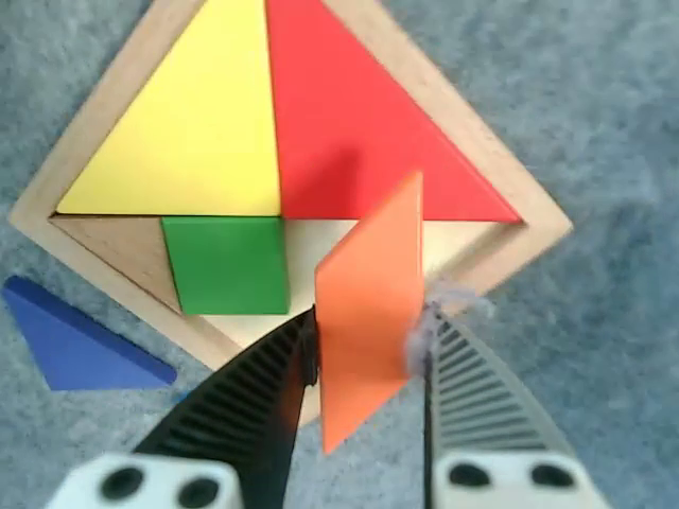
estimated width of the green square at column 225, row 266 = 36mm
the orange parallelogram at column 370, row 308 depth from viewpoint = 115mm
